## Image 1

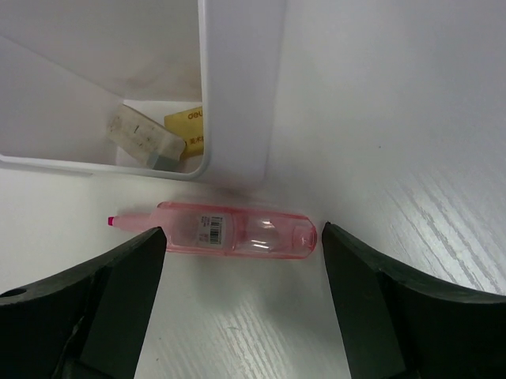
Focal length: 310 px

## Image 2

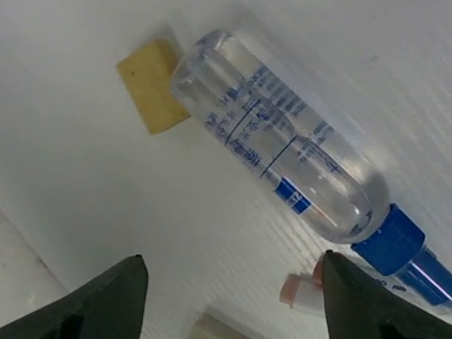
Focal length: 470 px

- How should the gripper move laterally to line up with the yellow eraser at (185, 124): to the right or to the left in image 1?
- left
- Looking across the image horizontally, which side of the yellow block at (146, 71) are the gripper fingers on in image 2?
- right
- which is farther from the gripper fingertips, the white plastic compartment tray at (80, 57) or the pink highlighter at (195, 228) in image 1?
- the white plastic compartment tray
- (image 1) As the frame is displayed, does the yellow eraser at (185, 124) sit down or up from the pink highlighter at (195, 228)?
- up
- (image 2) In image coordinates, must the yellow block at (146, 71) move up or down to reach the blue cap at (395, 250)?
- down
